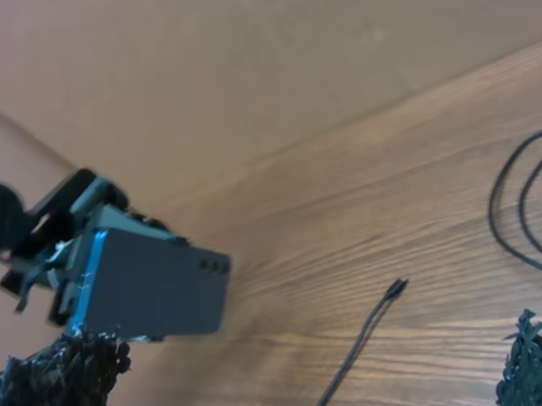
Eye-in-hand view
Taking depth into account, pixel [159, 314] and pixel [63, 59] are 64 centimeters apart.
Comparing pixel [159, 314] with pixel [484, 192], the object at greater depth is pixel [484, 192].
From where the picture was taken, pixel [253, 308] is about 57 centimeters away.
